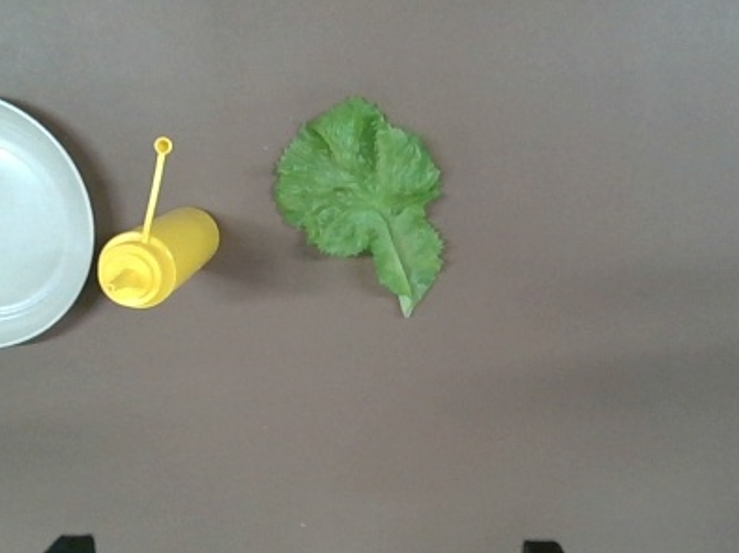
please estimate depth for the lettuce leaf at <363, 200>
55.4 centimetres

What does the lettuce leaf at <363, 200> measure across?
14.3 centimetres

